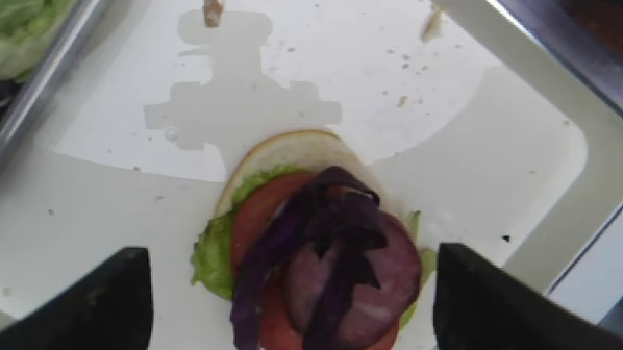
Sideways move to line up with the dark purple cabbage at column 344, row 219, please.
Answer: 1.9 cm to the right
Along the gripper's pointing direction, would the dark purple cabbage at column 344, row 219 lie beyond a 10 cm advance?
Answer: no
